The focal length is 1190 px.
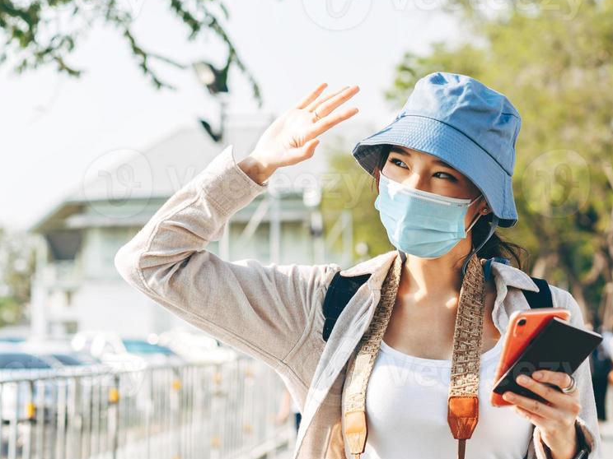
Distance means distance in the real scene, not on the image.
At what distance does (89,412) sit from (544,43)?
25973 mm

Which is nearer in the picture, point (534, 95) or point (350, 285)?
point (350, 285)

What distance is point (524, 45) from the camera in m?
31.9

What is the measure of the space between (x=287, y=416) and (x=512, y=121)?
34.6 ft

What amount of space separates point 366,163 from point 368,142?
184mm

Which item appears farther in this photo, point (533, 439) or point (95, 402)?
point (95, 402)

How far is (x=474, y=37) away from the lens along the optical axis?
3495cm

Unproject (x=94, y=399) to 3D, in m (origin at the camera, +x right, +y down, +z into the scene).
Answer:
(-1.26, 1.02, 7.24)

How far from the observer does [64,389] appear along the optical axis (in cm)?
682

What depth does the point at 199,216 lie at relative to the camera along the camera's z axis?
250cm

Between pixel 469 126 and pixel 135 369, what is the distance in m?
5.91

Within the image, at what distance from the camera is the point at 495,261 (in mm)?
2752

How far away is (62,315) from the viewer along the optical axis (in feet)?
201

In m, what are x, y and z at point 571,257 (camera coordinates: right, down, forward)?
(10.93, 1.18, 48.42)

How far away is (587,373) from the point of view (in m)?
2.49

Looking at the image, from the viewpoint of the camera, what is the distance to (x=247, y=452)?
12.4 m

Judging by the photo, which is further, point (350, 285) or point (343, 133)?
point (343, 133)

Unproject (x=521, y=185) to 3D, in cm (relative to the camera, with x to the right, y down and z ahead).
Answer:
(644, -132, 3514)

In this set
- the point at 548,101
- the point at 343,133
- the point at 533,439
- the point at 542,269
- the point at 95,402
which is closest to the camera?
the point at 533,439

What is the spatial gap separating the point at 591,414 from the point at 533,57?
29808 millimetres

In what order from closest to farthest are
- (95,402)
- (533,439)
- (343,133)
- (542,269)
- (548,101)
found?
(533,439) < (95,402) < (548,101) < (542,269) < (343,133)

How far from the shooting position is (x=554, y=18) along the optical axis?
30.9m

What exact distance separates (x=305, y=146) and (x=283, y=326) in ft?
1.39
